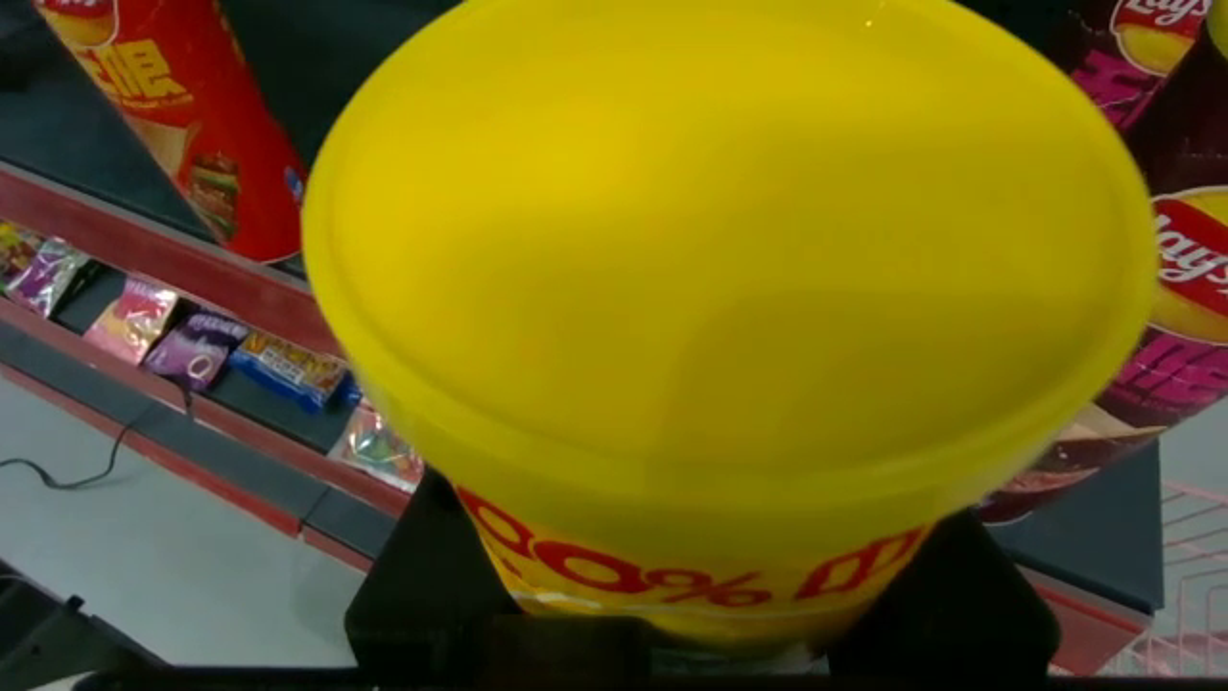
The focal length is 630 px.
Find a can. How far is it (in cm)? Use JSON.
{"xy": [156, 47], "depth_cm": 27.0}
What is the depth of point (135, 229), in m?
0.407
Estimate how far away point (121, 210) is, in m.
0.412
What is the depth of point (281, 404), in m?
0.802
